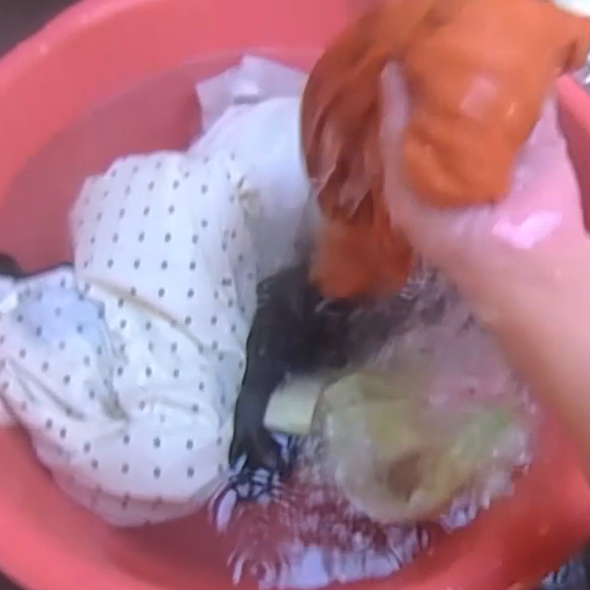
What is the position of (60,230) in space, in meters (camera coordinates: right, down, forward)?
(-0.232, -0.064, 0.675)

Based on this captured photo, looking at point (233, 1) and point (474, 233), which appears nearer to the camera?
point (474, 233)

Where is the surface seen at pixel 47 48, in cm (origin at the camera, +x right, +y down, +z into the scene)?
(-21.5, -21.3, 59.4)

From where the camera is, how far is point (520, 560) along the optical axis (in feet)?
1.313

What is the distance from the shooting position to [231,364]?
0.525m

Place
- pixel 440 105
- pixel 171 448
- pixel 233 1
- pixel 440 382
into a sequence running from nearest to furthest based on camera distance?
pixel 440 105, pixel 171 448, pixel 440 382, pixel 233 1

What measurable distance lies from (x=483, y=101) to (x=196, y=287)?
290 mm

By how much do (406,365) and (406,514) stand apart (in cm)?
11.4

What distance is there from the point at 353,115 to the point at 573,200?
0.116 m

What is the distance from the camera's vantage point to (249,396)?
1.665ft

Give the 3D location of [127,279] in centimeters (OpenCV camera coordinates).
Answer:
(-12.7, -1.2, 51.9)

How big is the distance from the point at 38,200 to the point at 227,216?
22.0 cm

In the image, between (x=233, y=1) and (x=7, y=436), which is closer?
(x=7, y=436)

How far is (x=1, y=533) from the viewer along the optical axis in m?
0.391

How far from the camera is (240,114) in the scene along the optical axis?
62.5 centimetres

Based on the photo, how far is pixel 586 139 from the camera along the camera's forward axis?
0.585 m

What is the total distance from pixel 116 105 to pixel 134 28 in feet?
0.250

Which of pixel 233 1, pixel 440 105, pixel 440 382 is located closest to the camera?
pixel 440 105

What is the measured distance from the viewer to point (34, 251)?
2.183 feet

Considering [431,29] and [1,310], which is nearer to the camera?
[431,29]

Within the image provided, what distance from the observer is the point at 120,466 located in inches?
18.39

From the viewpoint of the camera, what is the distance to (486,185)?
0.306 m

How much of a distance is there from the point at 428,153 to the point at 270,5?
0.418 meters
